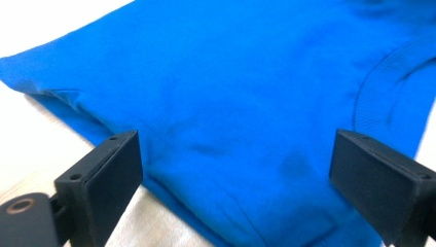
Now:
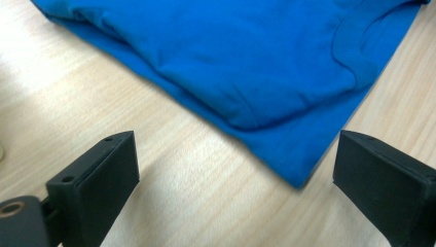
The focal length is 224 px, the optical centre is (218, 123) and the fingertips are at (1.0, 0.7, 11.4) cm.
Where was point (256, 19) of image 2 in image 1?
[262, 86]
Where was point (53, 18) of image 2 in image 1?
[21, 92]
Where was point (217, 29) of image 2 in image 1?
[218, 104]
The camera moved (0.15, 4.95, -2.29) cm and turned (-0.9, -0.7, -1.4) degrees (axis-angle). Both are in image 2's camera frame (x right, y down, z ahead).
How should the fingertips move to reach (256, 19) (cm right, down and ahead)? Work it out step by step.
Same point in image 1: (262, 86)
Lens distortion: small
Without the rotation = (262, 86) rotated by (0.9, 0.7, 1.4) degrees = (266, 83)
Shift in y = 83 - 19 = 64 px
Pixels from centre = 83 - 123 = -40 px
Depth = (focal length * move down - pixels from centre * move ahead) / shift = (224 * 4.95 - (-40) * (-2.29)) / 64 = (1108.8 - 91.6) / 64 = 1017.2 / 64 = 15.9 cm
Right of the camera: about 2.8 cm
Down from the camera: about -7.5 cm
Offset = (right, down, depth) - fingertips = (2.8, -7.5, 15.9) - (1.0, 0.7, 11.4) = (1.8, -8.2, 4.5) cm
Between the fingers? no
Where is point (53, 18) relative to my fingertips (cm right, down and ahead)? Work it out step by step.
Same point in image 1: (21, 92)
Lens distortion: small
Without the rotation = (21, 92) rotated by (0.9, 0.7, 1.4) degrees = (26, 84)
Shift in y = 84 - 18 = 66 px
Pixels from centre = 84 - 123 = -39 px
Depth = (focal length * move down - pixels from centre * move ahead) / shift = (224 * 4.95 - (-39) * (-2.29)) / 66 = (1108.8 - 89.31) / 66 = 1019.49 / 66 = 15.4 cm
Right of the camera: about -11.4 cm
Down from the camera: about -7.4 cm
Offset = (right, down, depth) - fingertips = (-11.4, -7.4, 15.4) - (1.0, 0.7, 11.4) = (-12.4, -8.1, 4.0) cm
Between the fingers? no
